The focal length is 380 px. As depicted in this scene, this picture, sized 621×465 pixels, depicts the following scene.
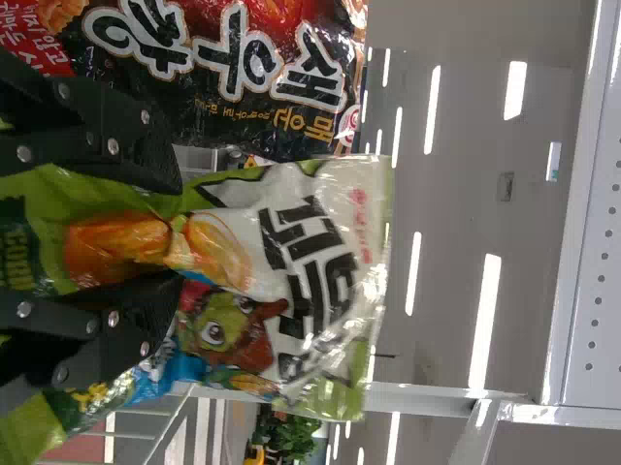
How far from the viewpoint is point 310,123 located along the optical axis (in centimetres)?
22.8

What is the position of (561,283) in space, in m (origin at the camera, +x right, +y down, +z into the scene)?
(0.172, 0.037, 0.265)

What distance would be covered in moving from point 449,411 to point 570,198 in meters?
0.170

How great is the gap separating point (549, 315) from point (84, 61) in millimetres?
323

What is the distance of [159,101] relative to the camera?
0.204 metres

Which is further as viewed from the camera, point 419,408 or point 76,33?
point 419,408

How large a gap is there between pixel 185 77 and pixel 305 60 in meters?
0.065

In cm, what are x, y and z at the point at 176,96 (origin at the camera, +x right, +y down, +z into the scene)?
(-7.4, -7.2, 20.3)

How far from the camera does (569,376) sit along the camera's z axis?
270 mm

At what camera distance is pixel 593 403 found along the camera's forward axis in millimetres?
273

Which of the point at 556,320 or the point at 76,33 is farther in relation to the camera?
the point at 556,320

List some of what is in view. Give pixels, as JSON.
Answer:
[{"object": "green-and-white bag", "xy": [302, 262]}]

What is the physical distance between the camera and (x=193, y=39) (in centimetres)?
18.9

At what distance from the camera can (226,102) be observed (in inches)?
8.26

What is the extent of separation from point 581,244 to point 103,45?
31.4 centimetres

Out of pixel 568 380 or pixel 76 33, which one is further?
pixel 568 380

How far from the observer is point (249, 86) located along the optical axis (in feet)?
0.682

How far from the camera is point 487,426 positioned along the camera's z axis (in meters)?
0.235
